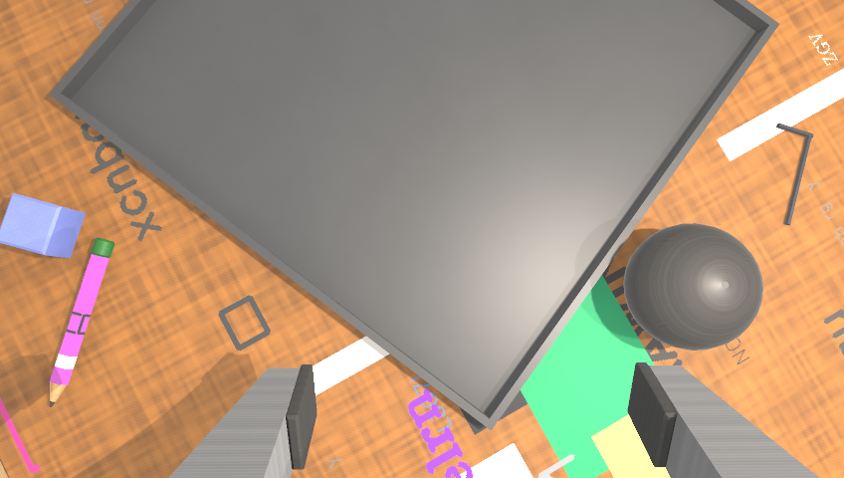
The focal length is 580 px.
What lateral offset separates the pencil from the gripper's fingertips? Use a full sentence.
The lateral offset of the pencil from the gripper fingertips is 0.195m left.
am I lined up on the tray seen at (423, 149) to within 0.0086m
No
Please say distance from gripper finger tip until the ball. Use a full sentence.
From the end effector fingertips to the ball it is 0.206m.
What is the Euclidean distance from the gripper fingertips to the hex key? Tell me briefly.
Distance from the fingertips to the hex key: 0.331m.
